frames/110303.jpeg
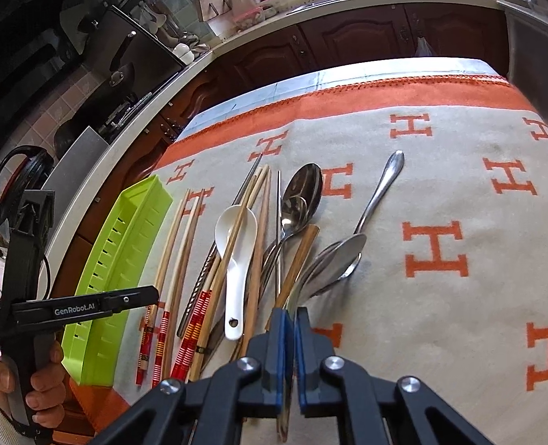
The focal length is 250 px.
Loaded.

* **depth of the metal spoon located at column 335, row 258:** 137 millimetres
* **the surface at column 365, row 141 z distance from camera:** 235 millimetres
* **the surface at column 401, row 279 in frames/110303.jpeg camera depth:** 144 millimetres
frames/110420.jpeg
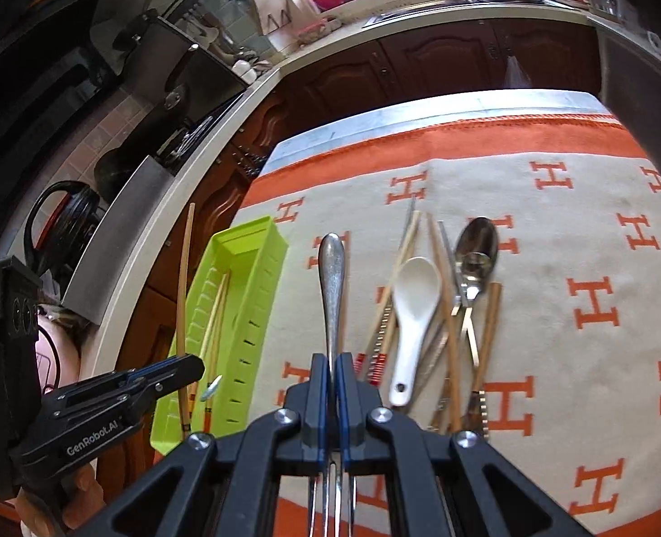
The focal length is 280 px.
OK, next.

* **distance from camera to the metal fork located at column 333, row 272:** 148 millimetres
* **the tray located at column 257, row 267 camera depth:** 285 millimetres
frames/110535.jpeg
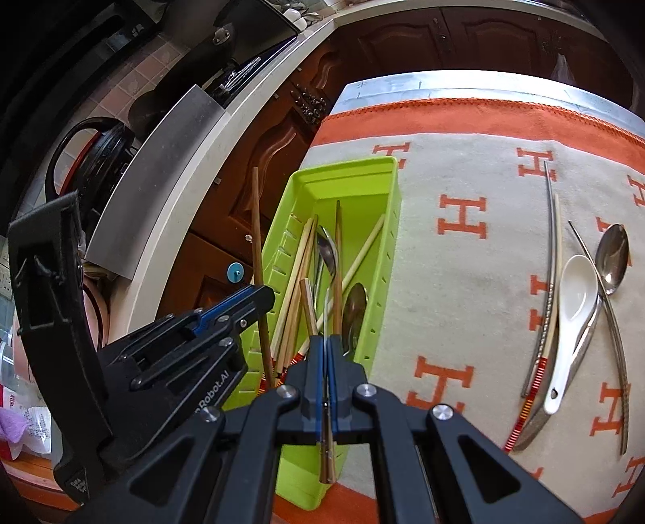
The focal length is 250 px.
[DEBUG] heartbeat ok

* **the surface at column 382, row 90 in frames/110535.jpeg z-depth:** 320 millimetres
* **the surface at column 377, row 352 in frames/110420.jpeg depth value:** 214 millimetres
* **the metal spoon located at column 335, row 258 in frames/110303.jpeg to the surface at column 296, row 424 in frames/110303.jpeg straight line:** 109 millimetres
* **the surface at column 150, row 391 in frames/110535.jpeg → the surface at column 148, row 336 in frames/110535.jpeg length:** 62 millimetres
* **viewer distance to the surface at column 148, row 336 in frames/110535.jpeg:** 128 millimetres
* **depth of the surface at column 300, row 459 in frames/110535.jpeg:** 180 millimetres
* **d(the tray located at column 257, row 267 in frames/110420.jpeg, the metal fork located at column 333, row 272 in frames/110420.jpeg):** 158 millimetres
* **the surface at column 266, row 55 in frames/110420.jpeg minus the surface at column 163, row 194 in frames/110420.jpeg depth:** 344 millimetres
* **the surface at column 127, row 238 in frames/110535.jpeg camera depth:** 275 millimetres
